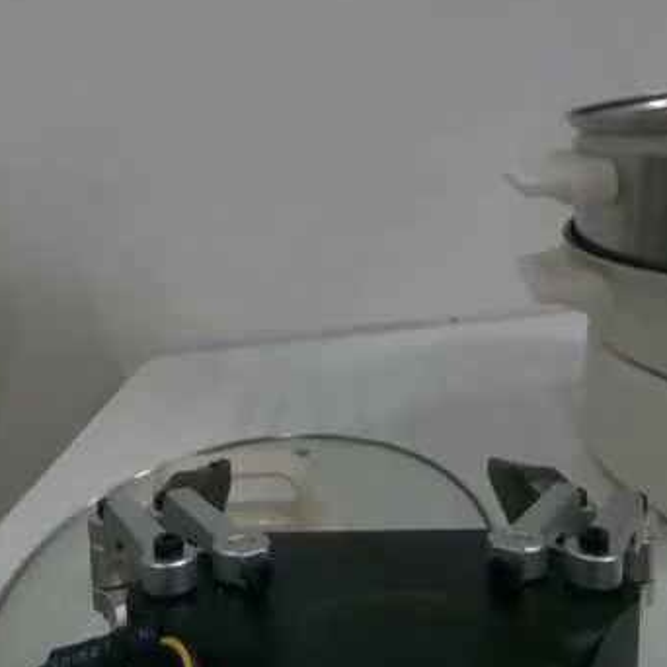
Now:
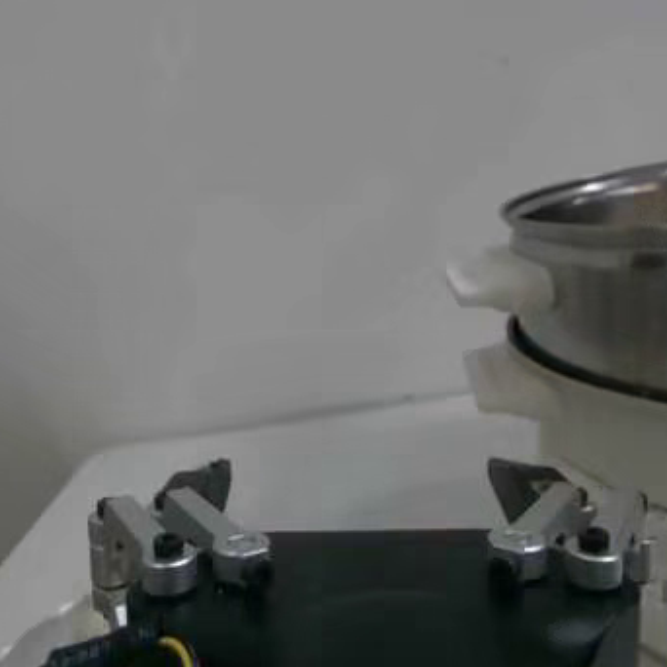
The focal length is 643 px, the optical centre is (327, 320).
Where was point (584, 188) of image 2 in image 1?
[648, 104]
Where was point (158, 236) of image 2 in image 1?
[218, 150]
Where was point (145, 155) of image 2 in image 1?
[208, 67]
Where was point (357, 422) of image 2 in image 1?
[402, 339]
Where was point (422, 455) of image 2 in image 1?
[465, 368]
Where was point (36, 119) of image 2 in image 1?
[104, 28]
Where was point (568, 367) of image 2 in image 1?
[625, 257]
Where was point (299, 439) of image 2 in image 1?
[345, 352]
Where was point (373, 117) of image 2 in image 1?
[435, 37]
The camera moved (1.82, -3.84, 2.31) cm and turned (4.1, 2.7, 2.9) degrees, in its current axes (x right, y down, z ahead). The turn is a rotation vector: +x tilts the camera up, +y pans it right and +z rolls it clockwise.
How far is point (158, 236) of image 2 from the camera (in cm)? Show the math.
Same point in image 1: (218, 150)
Lens distortion: small
Without the rotation = (218, 150) rotated by (-4.1, -2.7, -2.9) degrees = (181, 203)
Disparity in y = 203 - 236 = -33 px
Pixels from centre = 203 - 320 = -117 px
Depth = (focal length × move down - pixels from centre × move ahead) / disparity = (643 × (-3.84) - (-117) × 2.31) / (-33) = (-2469.12 - (-270.27)) / (-33) = -2198.85 / (-33) = 66.6 cm
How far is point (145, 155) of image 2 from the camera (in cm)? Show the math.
Same point in image 1: (208, 67)
Lens distortion: small
Without the rotation = (208, 67) rotated by (-4.1, -2.7, -2.9) degrees = (168, 123)
Disparity in y = 123 - 155 = -32 px
Pixels from centre = 123 - 320 = -197 px
Depth = (focal length × move down - pixels from centre × move ahead) / disparity = (643 × (-3.84) - (-197) × 2.31) / (-32) = (-2469.12 - (-455.07)) / (-32) = -2014.05 / (-32) = 62.9 cm
